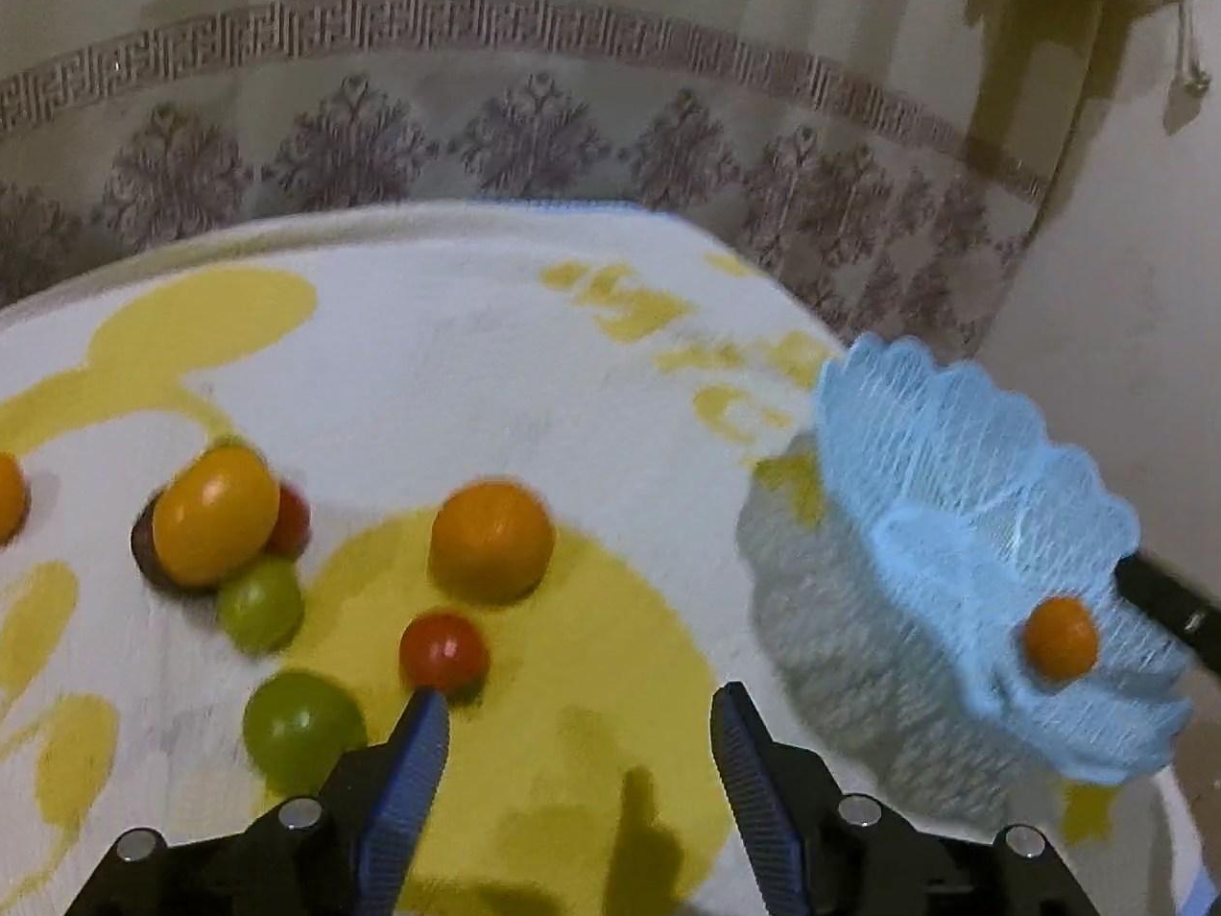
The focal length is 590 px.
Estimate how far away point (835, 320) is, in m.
0.60
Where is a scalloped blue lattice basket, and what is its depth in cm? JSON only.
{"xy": [977, 520], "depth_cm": 25.3}
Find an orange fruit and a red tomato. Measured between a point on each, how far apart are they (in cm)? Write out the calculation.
Orange fruit: pixel (491, 533), depth ≈ 17.9 cm
Red tomato: pixel (443, 655), depth ≈ 16.1 cm
Offset in the image plane ≈ 3.6 cm
Depth offset = 17.9 - 16.1 = 1.8 cm
Distance = √(offset in the image plane² + depth offset²) = √(3.6² + 1.8²) = 4.0 cm
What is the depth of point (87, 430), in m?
0.21
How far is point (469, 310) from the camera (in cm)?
29.6
